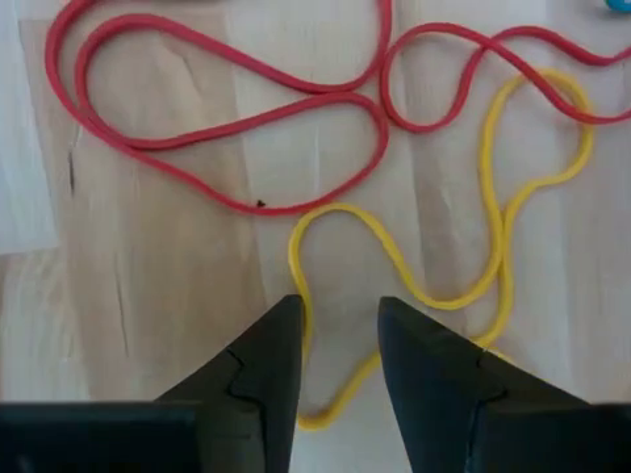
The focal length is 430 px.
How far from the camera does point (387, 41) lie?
0.364 feet

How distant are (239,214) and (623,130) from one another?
0.361ft

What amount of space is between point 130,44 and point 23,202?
0.149 feet

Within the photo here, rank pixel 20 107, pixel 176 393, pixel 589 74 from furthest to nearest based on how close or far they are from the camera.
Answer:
pixel 589 74 > pixel 20 107 > pixel 176 393

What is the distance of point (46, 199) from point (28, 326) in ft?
0.103

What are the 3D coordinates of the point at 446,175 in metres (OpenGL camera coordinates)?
(0.036, 0.017, -0.119)

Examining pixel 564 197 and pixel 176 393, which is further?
pixel 564 197

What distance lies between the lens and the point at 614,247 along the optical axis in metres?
0.126

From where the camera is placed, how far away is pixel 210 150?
4.10 inches

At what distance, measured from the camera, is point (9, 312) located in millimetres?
99

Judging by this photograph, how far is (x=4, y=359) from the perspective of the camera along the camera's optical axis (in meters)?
0.100

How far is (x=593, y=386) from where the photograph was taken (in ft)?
0.427

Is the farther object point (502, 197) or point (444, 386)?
point (502, 197)

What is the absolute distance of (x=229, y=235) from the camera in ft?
0.349

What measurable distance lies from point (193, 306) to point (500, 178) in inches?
3.60

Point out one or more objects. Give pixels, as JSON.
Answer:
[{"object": "red band", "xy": [234, 120]}, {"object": "yellow band", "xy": [317, 422]}]

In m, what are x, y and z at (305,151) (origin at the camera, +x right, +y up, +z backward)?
(-0.003, 0.022, -0.110)

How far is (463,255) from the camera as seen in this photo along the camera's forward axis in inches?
4.82
